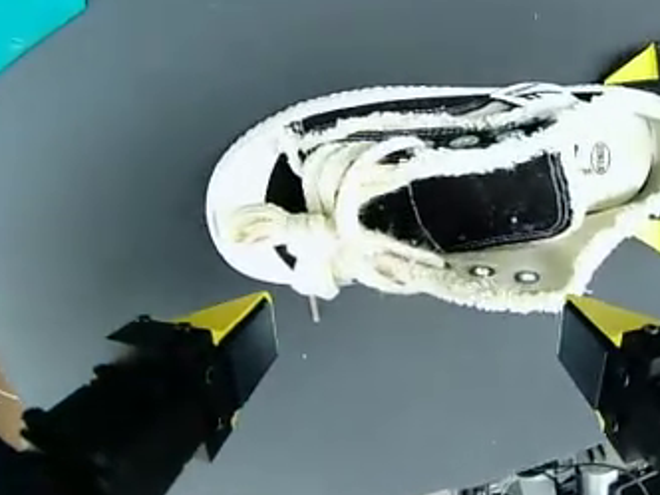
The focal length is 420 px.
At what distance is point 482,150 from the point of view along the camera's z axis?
13.3 centimetres

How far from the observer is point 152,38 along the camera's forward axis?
0.799ft

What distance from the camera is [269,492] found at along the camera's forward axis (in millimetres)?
332

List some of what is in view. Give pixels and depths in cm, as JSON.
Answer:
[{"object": "shoe", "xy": [456, 203], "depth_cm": 15.4}]

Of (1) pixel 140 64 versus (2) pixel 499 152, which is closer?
(2) pixel 499 152

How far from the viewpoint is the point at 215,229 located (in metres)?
0.22

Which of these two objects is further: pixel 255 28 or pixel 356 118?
pixel 255 28

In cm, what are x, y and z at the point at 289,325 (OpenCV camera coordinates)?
(-2.8, 5.1, 27.4)

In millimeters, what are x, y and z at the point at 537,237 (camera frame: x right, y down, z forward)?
(82, -2, 153)

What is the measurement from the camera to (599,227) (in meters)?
0.16

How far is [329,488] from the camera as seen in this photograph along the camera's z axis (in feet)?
1.03

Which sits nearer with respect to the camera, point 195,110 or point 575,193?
point 575,193

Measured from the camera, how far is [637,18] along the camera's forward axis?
0.17 meters

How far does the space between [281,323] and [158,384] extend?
0.666 feet

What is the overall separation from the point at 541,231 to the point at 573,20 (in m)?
0.14

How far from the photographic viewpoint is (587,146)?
0.595 feet

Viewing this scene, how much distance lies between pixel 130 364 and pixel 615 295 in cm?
26.3

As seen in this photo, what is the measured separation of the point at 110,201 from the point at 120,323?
0.321ft
